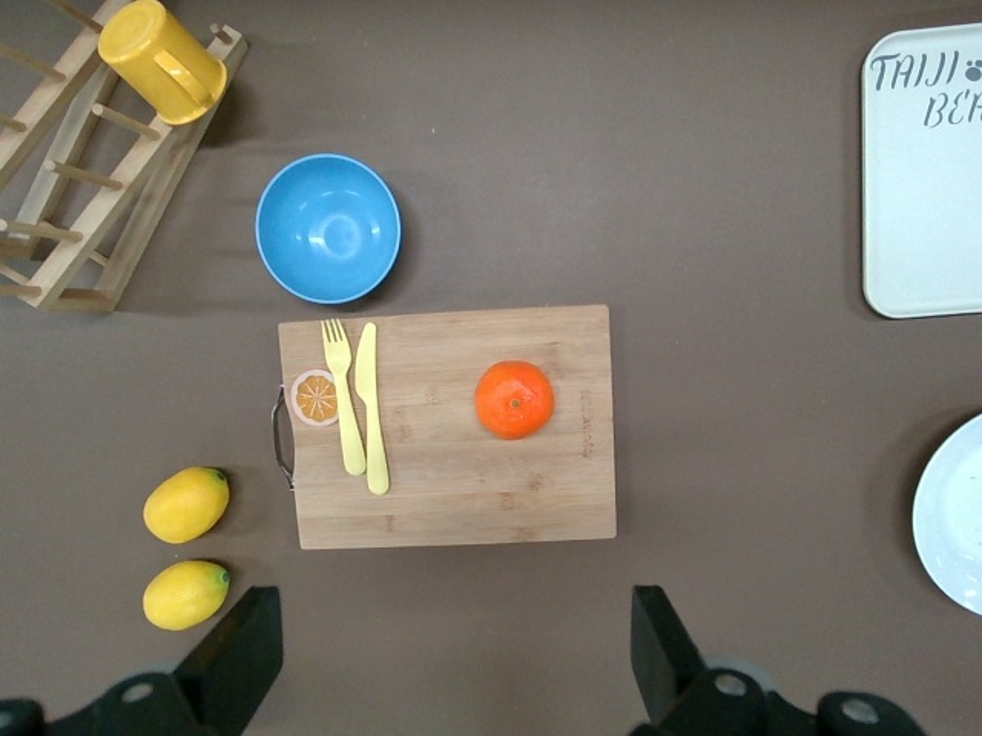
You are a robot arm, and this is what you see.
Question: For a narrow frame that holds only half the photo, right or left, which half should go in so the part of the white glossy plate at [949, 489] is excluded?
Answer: left

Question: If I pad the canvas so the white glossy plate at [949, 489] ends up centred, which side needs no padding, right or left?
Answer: left

